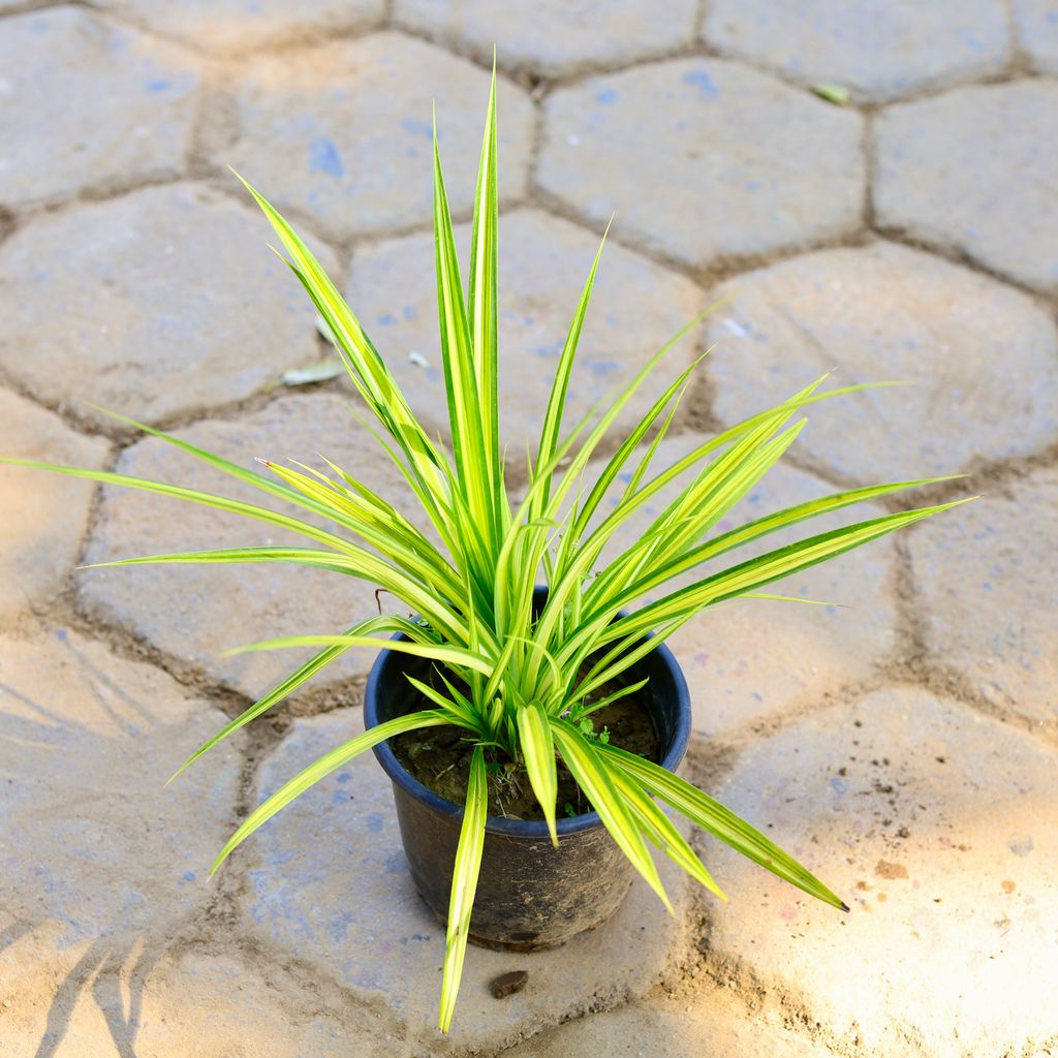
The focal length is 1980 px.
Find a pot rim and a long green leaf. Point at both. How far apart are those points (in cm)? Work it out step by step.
Pot rim: at (497, 820), depth: about 104.3 cm
Long green leaf: at (465, 883), depth: about 99.9 cm
Offset across the image: about 3.0 cm
Depth offset = 104.3 - 99.9 = 4.4 cm
Straight-line distance = sqrt(offset across the image^2 + depth offset^2) = sqrt(3.0^2 + 4.4^2) = 5.3 cm
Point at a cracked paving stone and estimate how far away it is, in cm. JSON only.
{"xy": [528, 320], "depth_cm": 157.8}
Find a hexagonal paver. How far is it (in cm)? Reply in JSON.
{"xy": [395, 932], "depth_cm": 117.1}
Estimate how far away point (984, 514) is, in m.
1.431
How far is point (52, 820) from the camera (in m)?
1.216
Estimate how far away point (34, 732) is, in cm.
126.4
